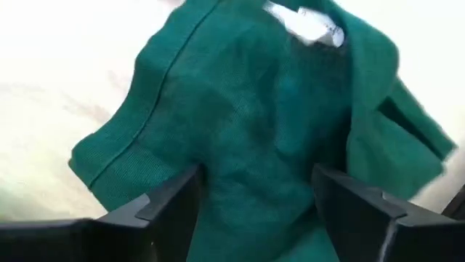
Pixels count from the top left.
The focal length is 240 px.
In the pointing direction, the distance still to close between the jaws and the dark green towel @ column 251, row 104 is 0.5 in.
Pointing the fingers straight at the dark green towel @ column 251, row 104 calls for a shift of 0.2 in to the left and 1.1 in up.
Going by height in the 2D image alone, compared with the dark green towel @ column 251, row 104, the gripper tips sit lower.
